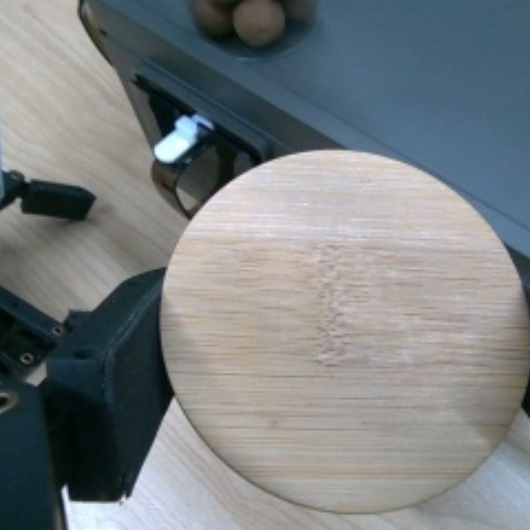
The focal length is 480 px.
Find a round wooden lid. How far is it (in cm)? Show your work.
Location: (347, 334)
Edge pixels: (162, 331), (528, 331)
Size in the image = 528 - 162 = 366 px
Physical size ~ 6.5 cm
Distance from the camera = focal length * physical size / size in the image = 480 * 6.5 / 366 = 8.5 cm
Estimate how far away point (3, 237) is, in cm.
32.0
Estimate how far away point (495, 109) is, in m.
0.20
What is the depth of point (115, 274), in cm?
30.4
